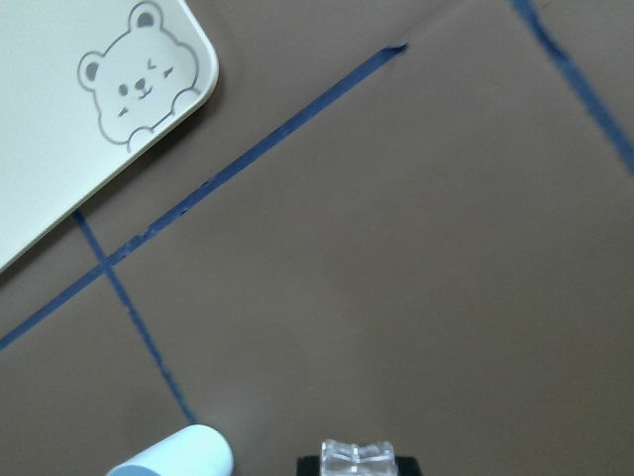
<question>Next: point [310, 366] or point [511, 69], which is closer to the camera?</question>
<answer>point [511, 69]</answer>
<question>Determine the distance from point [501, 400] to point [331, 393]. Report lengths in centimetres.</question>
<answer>12.6</answer>
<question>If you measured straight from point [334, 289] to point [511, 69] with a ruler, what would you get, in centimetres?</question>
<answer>19.8</answer>
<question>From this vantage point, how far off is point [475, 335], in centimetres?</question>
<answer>32.6</answer>
